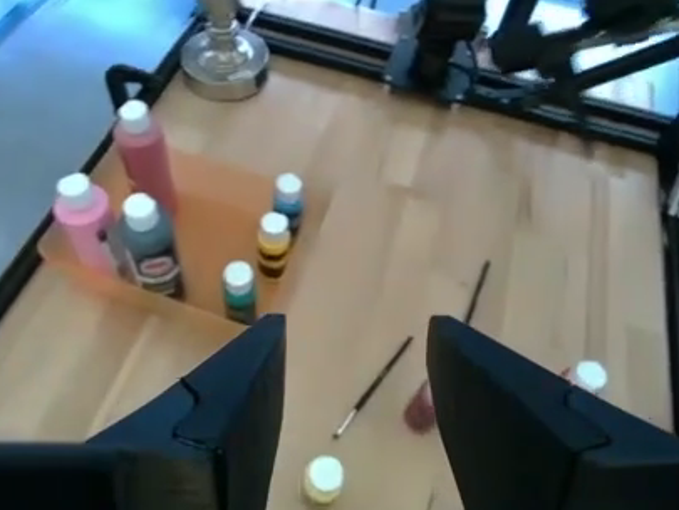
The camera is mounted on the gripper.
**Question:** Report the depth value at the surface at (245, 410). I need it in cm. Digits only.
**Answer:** 6.9

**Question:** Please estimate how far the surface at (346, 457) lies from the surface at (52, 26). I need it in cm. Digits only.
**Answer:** 227.7

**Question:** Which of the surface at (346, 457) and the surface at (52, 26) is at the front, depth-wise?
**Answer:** surface at (346, 457)

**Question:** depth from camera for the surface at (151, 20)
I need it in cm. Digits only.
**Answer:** 219.9

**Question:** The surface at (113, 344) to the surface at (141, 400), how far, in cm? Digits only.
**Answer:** 7.1

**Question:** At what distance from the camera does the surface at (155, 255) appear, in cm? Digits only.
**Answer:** 49.6

